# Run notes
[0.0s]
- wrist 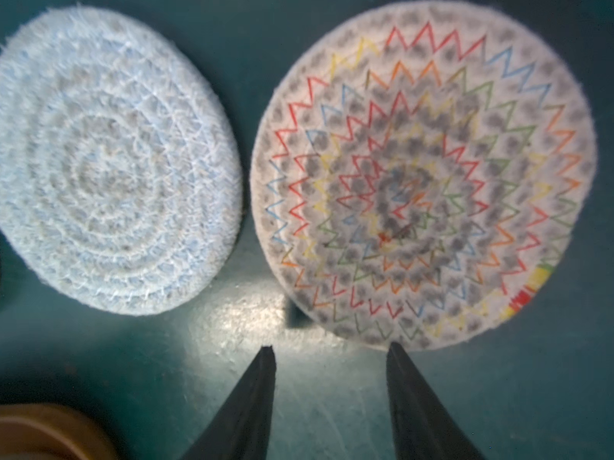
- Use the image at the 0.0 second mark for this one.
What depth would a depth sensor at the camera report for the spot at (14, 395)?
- 14.7 centimeters
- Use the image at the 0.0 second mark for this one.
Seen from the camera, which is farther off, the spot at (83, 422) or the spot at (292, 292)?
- the spot at (83, 422)
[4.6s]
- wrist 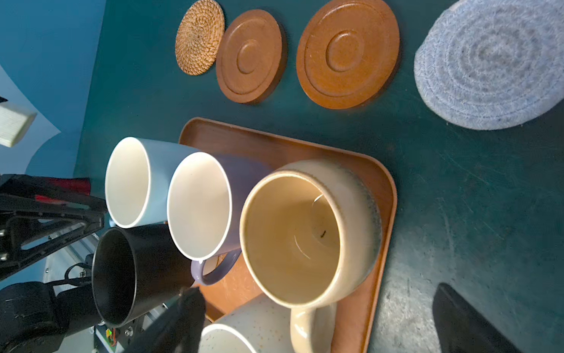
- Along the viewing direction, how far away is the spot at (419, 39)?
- 21.3 centimeters
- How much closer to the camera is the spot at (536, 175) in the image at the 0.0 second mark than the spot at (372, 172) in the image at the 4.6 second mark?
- 15.3 centimeters
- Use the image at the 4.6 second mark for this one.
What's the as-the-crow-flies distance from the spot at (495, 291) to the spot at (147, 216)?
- 30.0 centimeters
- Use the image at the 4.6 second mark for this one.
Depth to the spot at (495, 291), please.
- 17.8 centimeters
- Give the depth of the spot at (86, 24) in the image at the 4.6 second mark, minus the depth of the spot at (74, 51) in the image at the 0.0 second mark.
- 47.6 centimeters
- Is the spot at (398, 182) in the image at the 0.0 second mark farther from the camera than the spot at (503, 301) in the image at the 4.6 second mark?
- nope
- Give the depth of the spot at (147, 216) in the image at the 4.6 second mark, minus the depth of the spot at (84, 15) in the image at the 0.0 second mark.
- 17.2 centimeters
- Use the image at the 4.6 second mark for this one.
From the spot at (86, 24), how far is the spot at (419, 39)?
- 66.1 centimeters
